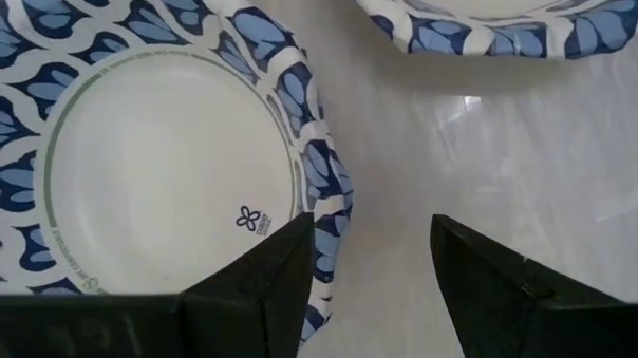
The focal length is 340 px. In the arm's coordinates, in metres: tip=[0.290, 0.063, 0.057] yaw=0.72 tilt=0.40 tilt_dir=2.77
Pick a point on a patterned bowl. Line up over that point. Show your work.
Patterned bowl: at (447, 23)
Where the gripper would land: (381, 212)
Offset right in the picture ≈ 0.024 m
Offset up in the picture ≈ 0.064 m
Picture right, in the arm's axes = (cos(yaw), sin(yaw)) = (cos(0.72), sin(0.72)) = (0.752, 0.659)
Picture up, in the arm's axes = (-sin(yaw), cos(yaw)) = (-0.659, 0.752)
Move = offset right × picture right + offset up × picture up = 0.024 × (0.752, 0.659) + 0.064 × (-0.659, 0.752) = (-0.024, 0.064) m
Target = tip + move = (0.290, 0.063) + (-0.024, 0.064) = (0.266, 0.127) m
Length of the move = √((-0.024)² + 0.064²) = 0.068 m
Lined up already (within 0.02 m)? 0.068 ≥ 0.02, so no
